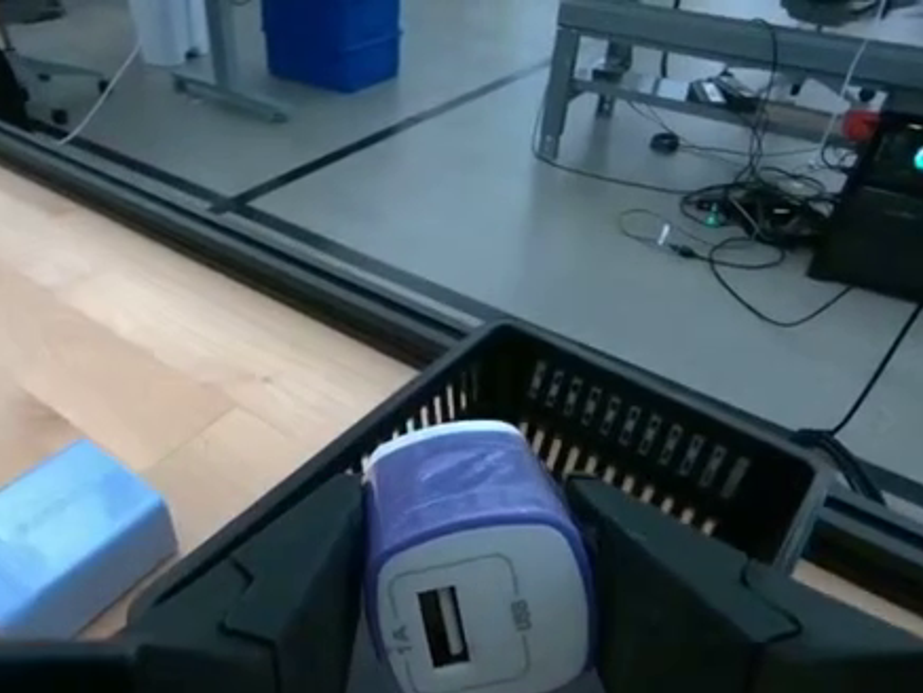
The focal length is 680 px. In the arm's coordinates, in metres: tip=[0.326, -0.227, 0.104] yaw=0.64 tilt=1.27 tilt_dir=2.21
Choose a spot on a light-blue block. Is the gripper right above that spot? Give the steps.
Light-blue block: pixel (47, 550)
Spot straight below the gripper: (463, 500)
Gap right in the image ≈ -0.112 m
Gap up in the image ≈ 0.050 m, ignoring height (the point only appears below the landing spot because of the viewpoint)
Image right, in the arm's axes = (cos(yaw), sin(yaw)) = (cos(0.64), sin(0.64)) = (0.802, 0.597)
Image up, in the arm's axes = (-sin(yaw), cos(yaw)) = (-0.597, 0.802)
Move = gap right * image right + gap up * image up = -0.112 * (0.802, 0.597) + 0.050 * (-0.597, 0.802) = (-0.120, -0.027) m
New position = tip + move = (0.326, -0.227) + (-0.120, -0.027) = (0.206, -0.254) m
Distance to move = sqrt((-0.120)^2 + (-0.027)^2) = 0.123 m
Lined up (within 0.02 m)? 0.123 >= 0.02, so no
